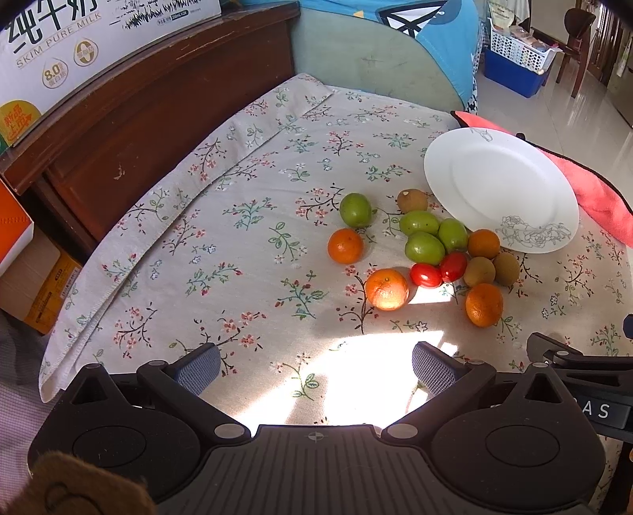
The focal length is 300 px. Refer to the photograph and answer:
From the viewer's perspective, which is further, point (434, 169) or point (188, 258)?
point (434, 169)

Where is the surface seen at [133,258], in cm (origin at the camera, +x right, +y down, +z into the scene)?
(-19.0, -1.7, 26.4)

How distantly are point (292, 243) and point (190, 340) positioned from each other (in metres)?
0.13

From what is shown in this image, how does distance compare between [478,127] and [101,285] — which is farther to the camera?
[478,127]

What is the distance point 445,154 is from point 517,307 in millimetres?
202

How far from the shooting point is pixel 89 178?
0.22 metres

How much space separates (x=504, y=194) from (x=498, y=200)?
17mm

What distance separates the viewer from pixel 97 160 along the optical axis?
21.5cm

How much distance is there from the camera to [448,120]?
0.39 m

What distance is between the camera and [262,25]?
12.14 inches

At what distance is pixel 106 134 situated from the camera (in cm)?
21.2

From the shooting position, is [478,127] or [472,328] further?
[478,127]

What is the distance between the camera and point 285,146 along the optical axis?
36.4 cm

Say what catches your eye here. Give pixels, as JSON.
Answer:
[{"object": "milk carton box", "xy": [79, 48]}]

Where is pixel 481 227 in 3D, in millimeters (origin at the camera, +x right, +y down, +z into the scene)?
(163, -46, 259)

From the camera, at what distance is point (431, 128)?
38.2 cm

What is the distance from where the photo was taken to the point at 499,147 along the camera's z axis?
318mm

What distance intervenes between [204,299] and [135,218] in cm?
12.5
